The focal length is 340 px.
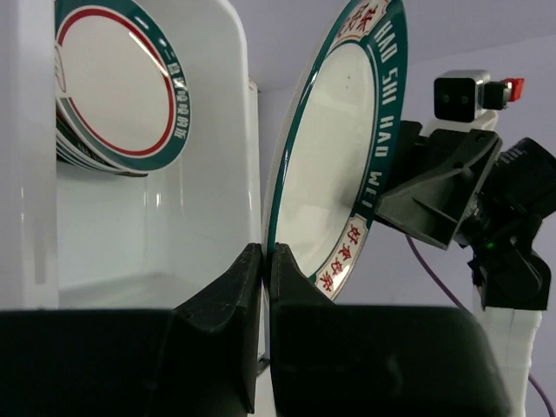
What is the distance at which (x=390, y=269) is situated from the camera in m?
0.768

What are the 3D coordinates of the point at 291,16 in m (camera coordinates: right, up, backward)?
(0.020, 0.356, -0.612)

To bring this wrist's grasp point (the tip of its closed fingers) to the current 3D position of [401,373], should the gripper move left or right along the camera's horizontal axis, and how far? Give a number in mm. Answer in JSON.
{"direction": "right", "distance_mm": 17}

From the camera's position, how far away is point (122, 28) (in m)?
0.381

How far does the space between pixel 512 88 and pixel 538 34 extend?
0.555 meters

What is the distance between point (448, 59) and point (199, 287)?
2.353 ft

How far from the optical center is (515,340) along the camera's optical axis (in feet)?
1.169

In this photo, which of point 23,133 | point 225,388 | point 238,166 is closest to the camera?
point 225,388

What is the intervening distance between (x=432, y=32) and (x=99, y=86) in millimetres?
632

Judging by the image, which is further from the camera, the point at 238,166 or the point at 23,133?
the point at 238,166

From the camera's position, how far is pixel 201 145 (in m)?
0.498

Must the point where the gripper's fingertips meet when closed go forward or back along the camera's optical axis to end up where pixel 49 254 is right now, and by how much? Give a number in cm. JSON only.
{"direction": "forward", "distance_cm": 4.7}

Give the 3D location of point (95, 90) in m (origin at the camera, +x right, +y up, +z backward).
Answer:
(-0.194, 0.129, -0.354)

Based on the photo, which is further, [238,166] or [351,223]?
[238,166]

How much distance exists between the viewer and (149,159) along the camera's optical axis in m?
0.398

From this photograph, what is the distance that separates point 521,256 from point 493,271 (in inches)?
1.13

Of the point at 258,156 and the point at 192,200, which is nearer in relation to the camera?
the point at 192,200

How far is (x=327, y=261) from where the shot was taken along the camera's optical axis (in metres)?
0.244

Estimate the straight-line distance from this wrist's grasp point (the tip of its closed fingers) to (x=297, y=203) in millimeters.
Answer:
54

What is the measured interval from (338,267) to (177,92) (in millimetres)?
334

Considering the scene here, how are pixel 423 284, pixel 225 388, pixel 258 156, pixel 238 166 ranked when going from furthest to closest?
pixel 258 156 > pixel 423 284 > pixel 238 166 > pixel 225 388

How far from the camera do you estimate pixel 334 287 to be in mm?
241

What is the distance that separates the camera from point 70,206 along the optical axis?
1.194 ft

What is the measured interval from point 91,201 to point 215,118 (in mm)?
203

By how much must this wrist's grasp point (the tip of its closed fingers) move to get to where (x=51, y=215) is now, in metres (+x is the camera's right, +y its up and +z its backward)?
(-0.130, 0.015, -0.050)

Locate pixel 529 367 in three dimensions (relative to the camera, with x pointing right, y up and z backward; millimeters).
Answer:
(272, -168, -366)

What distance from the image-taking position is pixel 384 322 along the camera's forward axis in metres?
0.033
